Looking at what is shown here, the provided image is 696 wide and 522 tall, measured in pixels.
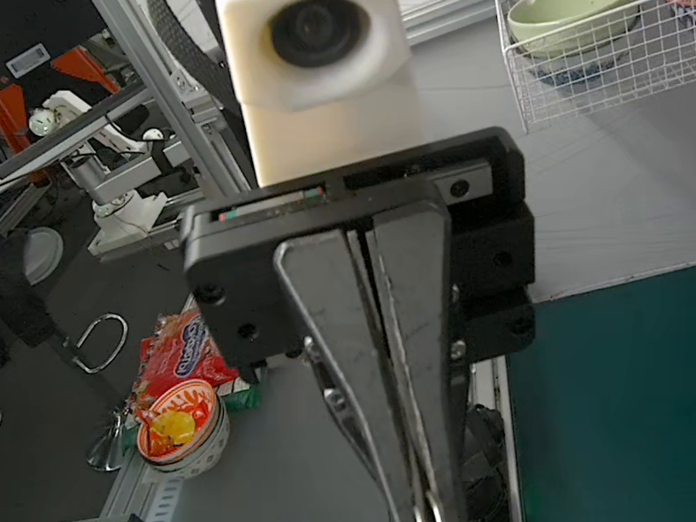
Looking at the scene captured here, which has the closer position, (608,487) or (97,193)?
(608,487)

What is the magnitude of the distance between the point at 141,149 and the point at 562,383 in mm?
715

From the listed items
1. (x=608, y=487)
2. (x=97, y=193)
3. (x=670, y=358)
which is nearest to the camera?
(x=608, y=487)

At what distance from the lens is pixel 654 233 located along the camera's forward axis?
79.2 cm

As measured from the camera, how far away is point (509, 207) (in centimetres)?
17.9

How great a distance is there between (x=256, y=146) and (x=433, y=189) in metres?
0.05

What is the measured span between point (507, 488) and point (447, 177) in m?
0.56

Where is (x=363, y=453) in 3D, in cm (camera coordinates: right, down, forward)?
(0.5, 4.1, 14.1)

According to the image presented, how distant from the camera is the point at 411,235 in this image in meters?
0.16

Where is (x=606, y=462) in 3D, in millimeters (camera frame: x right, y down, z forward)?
(283, 202, 640)

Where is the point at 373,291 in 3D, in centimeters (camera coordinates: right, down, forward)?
(0.8, 0.7, 15.7)

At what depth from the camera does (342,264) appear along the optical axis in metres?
0.16

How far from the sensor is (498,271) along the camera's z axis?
17.4cm

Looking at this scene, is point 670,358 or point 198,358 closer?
point 670,358

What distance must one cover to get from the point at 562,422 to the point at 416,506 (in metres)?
0.63

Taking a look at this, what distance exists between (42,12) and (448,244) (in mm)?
807

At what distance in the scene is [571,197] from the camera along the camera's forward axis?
2.552ft

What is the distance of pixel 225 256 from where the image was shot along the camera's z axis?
0.541 feet

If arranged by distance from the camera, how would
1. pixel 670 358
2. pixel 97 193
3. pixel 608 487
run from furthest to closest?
1. pixel 97 193
2. pixel 670 358
3. pixel 608 487

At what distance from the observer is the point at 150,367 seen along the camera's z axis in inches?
40.25

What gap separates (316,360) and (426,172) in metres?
0.06

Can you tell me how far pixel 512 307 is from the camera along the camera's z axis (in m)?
0.17
